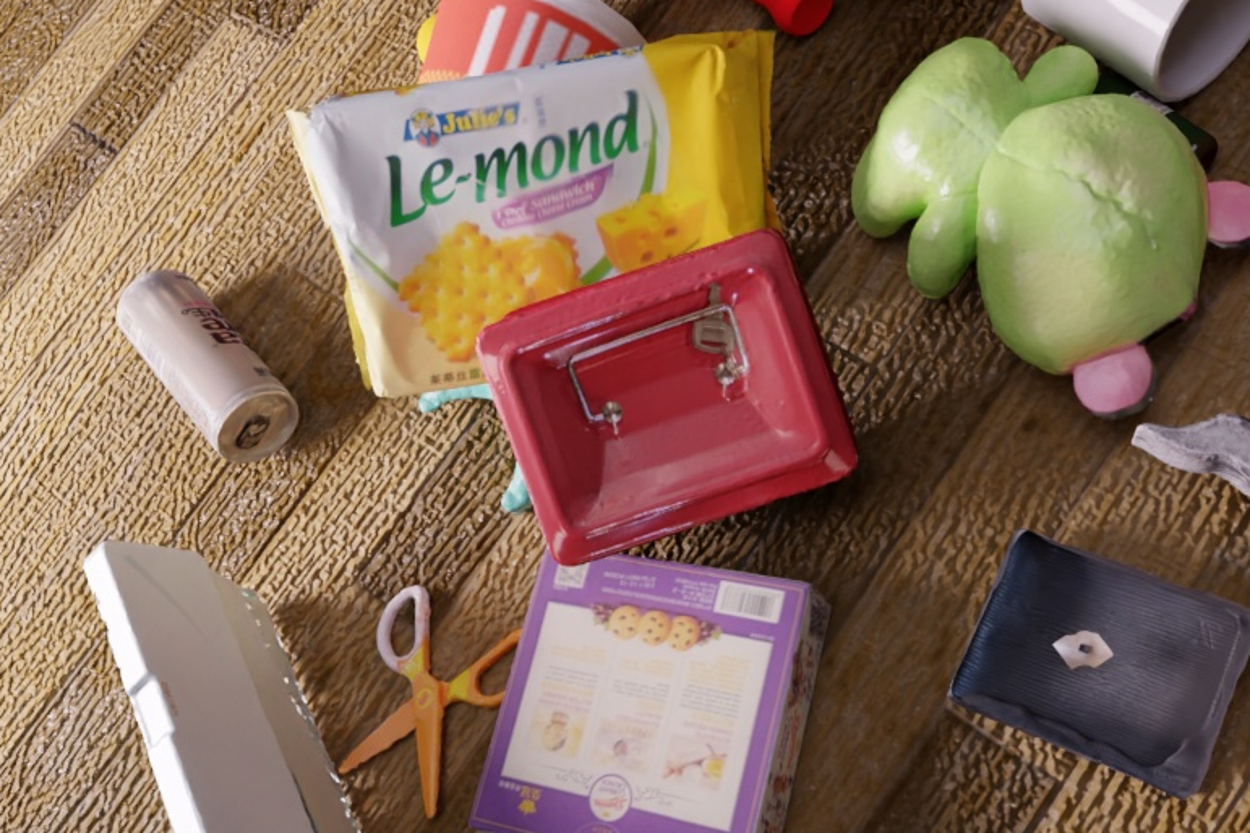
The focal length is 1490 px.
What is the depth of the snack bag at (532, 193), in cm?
76.7
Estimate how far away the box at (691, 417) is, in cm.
71.7
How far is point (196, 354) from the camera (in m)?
0.867
